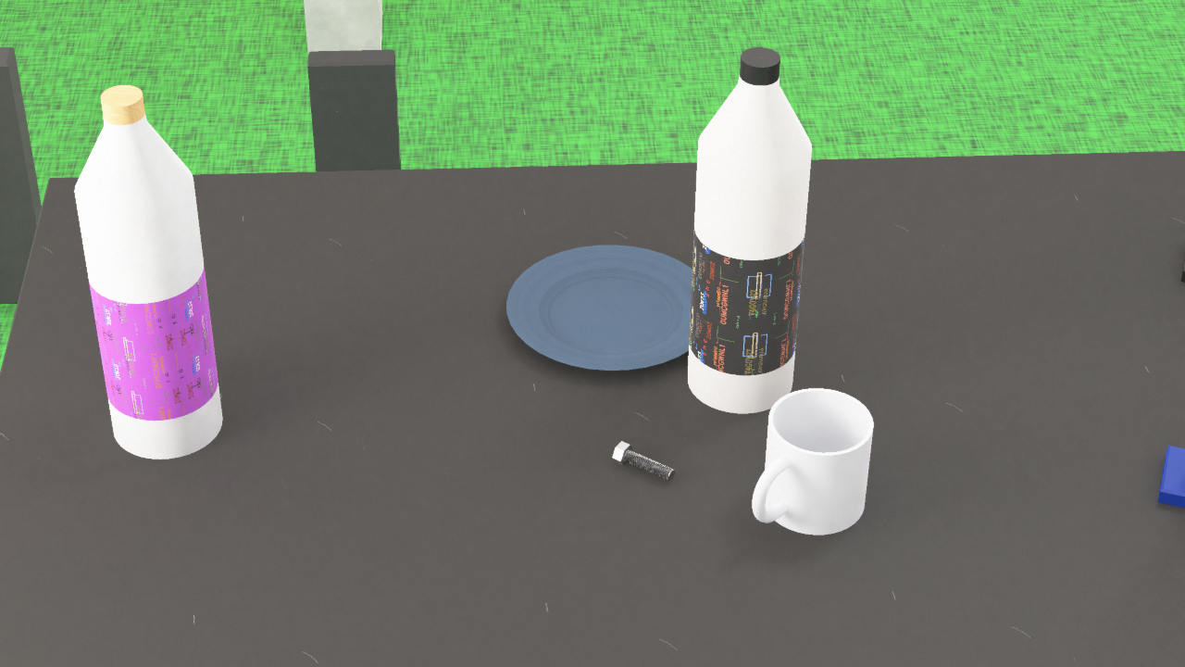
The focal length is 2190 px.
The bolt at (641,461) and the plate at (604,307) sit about 0.21 m from each other.
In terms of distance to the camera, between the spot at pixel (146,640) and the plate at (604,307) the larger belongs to the plate at (604,307).
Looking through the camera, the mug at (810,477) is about 1.65 m away.
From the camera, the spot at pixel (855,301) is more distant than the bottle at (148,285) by 0.28 m.
